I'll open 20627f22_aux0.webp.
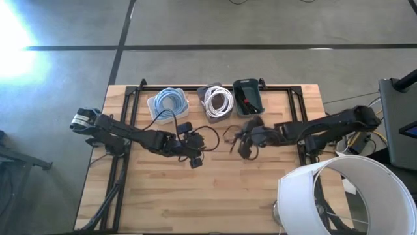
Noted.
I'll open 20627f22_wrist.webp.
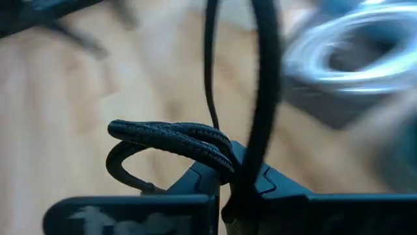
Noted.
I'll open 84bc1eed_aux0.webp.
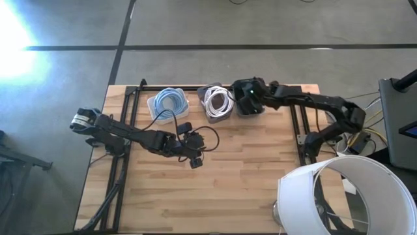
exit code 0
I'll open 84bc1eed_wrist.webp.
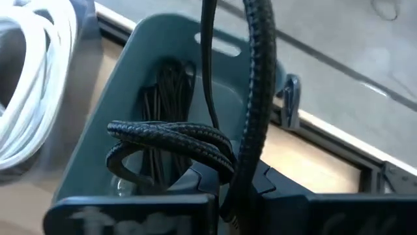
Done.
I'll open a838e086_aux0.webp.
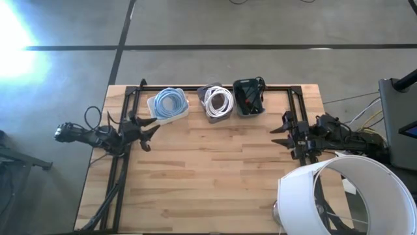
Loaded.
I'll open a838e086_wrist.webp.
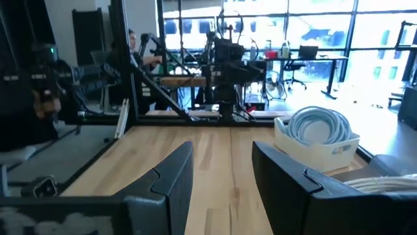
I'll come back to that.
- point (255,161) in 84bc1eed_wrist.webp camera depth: 6 centimeters
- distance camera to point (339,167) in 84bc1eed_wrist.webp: 29 centimeters
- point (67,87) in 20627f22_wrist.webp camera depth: 36 centimeters
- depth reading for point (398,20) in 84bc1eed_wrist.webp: 192 centimeters
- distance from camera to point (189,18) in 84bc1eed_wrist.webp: 20 centimeters
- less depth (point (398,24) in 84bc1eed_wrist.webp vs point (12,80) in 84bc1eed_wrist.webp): point (12,80) in 84bc1eed_wrist.webp
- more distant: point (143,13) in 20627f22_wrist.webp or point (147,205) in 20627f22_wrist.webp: point (143,13) in 20627f22_wrist.webp
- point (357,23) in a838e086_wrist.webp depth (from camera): 378 centimeters
